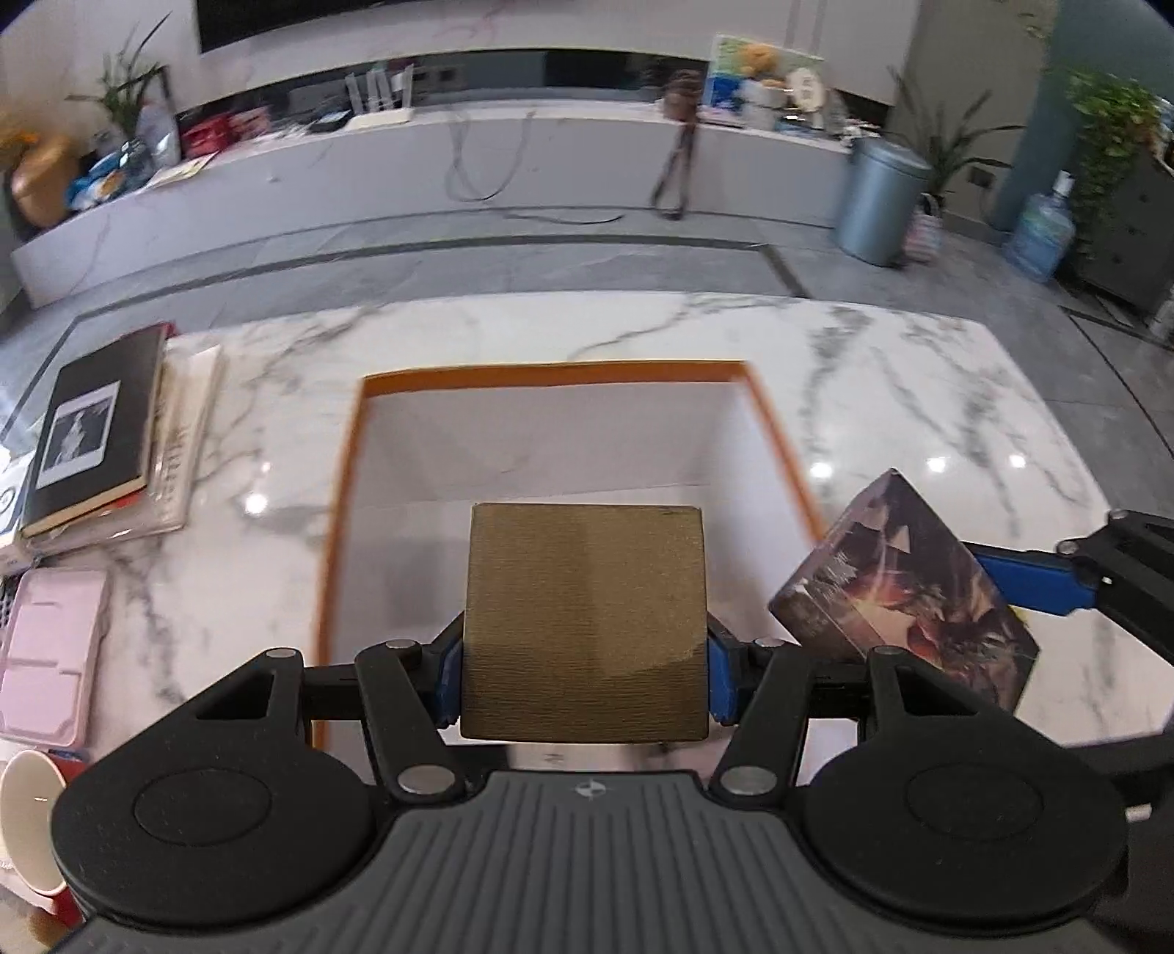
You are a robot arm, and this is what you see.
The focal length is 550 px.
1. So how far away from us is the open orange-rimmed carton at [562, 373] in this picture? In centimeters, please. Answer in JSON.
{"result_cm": 28.2}
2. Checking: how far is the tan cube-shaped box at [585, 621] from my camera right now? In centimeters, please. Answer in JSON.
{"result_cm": 11.8}
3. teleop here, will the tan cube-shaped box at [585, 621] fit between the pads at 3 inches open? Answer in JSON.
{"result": true}
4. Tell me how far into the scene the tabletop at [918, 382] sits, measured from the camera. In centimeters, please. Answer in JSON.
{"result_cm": 48.1}
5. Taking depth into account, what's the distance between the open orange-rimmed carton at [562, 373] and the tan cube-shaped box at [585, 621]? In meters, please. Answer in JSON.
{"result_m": 0.188}
